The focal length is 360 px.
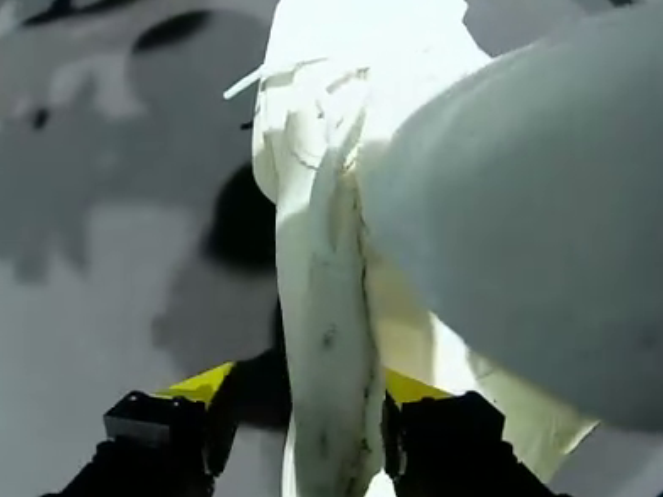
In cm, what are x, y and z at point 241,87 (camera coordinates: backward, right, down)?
(-16.9, -4.7, -8.4)

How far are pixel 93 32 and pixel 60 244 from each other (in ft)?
0.463

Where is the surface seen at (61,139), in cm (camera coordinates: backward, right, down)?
(-16.1, -16.0, -6.4)

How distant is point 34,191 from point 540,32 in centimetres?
34.6

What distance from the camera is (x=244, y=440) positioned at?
0.160m

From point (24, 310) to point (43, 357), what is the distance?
0.102 ft

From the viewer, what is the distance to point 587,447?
17.2cm

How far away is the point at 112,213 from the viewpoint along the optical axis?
16.1 cm

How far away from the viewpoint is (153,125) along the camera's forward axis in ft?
0.541

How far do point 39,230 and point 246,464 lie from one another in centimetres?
17.6

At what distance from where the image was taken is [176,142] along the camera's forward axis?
0.542 feet

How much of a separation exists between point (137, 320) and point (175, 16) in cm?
17.9

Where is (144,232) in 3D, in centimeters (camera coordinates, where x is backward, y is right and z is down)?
(-16.2, -9.3, -0.8)

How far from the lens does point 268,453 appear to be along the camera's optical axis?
0.527 ft

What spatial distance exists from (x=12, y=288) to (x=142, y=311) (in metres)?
0.102

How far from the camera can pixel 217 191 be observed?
16.5 cm

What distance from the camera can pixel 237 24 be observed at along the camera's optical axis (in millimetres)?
171

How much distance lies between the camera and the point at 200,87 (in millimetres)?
168
